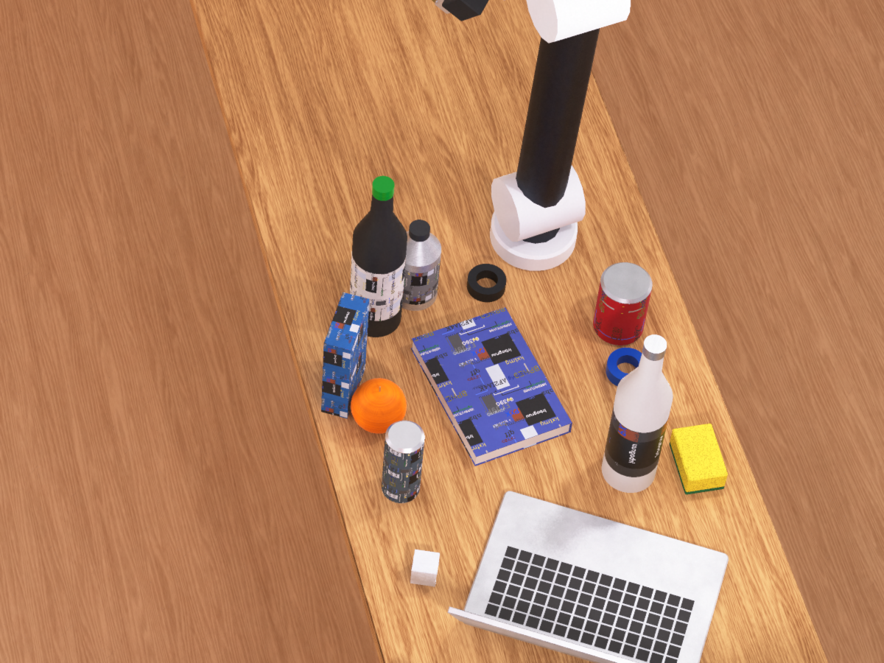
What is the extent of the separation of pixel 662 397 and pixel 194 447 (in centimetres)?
124.8

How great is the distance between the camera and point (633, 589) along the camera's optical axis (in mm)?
3506

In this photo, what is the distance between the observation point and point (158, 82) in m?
4.95

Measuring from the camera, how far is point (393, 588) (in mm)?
3500

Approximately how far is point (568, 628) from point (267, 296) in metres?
1.38

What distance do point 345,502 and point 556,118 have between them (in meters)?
0.60

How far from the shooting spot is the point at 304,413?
14.844 ft

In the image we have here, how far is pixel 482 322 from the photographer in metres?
3.74

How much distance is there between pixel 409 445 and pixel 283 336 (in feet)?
3.86

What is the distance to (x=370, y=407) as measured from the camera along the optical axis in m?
3.59

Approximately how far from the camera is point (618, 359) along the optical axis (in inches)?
146.73

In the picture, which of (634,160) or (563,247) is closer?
(563,247)

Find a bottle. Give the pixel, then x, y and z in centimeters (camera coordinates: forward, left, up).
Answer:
(380, 260), at (359.8, 8.5, 9.8)

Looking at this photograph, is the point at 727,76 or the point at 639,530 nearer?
the point at 639,530

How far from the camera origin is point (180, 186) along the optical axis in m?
4.81

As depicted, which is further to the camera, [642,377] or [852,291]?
[852,291]

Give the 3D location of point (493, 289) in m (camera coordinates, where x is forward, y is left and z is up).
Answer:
(3.784, -0.076, 0.062)

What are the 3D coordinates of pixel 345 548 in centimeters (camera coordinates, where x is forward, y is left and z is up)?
(436.8, 16.3, -36.4)
